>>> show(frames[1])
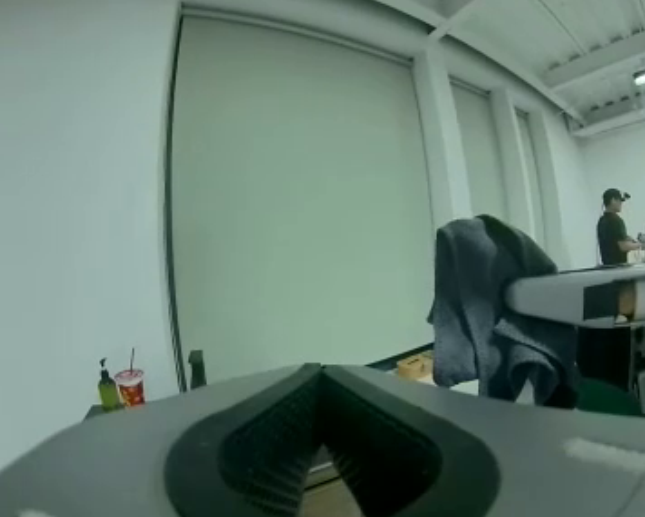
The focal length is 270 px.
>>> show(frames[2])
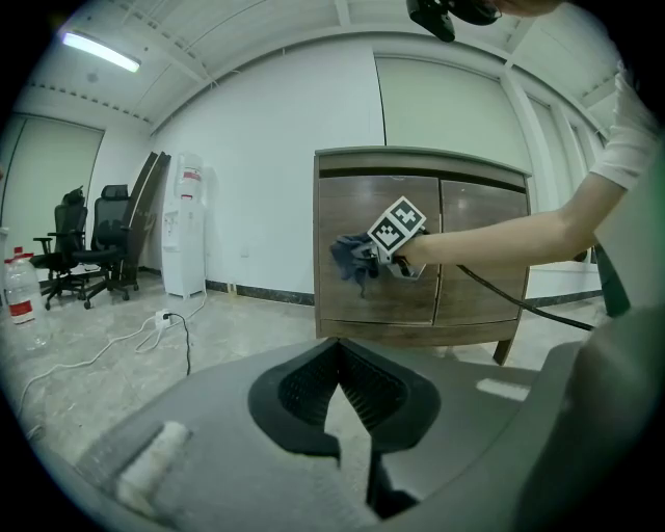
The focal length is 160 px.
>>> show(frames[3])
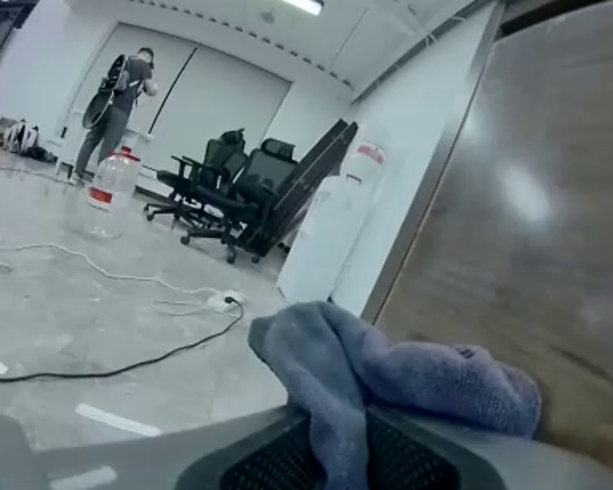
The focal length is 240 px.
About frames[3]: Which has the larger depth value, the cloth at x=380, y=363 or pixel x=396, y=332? pixel x=396, y=332
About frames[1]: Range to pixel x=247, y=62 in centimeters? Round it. 115
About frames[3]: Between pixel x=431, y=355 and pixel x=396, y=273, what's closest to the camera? pixel x=431, y=355
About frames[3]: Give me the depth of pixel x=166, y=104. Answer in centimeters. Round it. 322
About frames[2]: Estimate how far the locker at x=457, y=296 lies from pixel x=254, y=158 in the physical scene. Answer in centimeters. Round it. 155
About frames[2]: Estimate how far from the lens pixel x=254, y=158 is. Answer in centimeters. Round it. 105
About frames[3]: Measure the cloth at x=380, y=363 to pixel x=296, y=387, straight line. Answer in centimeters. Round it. 4
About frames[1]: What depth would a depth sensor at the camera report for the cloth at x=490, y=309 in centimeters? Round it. 18
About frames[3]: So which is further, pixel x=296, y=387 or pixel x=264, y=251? pixel x=264, y=251
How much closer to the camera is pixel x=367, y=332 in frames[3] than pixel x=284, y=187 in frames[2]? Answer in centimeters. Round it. 93
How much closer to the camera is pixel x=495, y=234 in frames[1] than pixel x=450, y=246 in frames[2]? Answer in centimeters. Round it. 7
